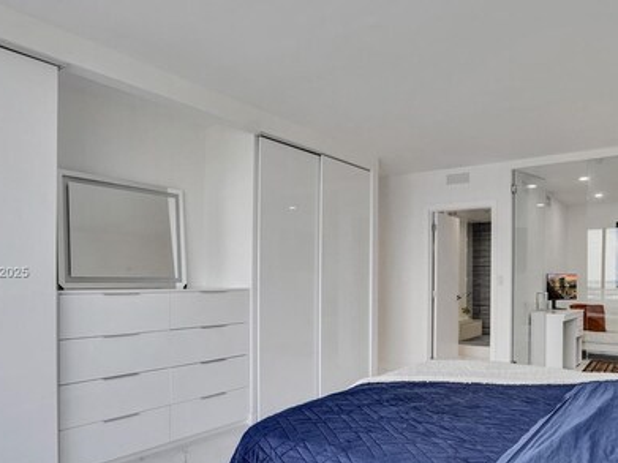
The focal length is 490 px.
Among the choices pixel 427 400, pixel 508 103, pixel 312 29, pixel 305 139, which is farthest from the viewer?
pixel 305 139

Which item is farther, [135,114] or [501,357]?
[501,357]

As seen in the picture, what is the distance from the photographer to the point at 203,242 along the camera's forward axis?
440 cm

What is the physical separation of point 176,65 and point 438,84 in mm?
1779

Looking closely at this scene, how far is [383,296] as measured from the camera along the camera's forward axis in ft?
21.4

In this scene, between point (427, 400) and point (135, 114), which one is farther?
point (135, 114)

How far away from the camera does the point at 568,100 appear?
3685mm

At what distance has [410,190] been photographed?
6400 mm

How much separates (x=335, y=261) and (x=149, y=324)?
2.06 m

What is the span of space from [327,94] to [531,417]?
2.64 m

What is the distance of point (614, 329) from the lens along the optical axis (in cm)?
481

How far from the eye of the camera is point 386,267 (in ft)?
21.4

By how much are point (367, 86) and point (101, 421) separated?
286cm

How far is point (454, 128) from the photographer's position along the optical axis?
14.6 feet

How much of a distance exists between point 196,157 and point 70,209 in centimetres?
127

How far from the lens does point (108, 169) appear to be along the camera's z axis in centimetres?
386

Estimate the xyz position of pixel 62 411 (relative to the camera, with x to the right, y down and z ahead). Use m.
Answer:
(-1.45, 1.07, 2.87)

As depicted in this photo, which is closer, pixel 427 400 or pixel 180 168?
pixel 427 400

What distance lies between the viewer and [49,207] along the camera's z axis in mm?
2884

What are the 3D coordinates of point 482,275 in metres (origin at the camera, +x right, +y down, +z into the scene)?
(3.35, 0.86, 9.16)

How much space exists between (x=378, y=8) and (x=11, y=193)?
7.10ft

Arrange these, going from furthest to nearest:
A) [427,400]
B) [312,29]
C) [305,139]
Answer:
[305,139]
[312,29]
[427,400]

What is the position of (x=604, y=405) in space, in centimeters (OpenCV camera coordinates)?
(123, 72, 191)
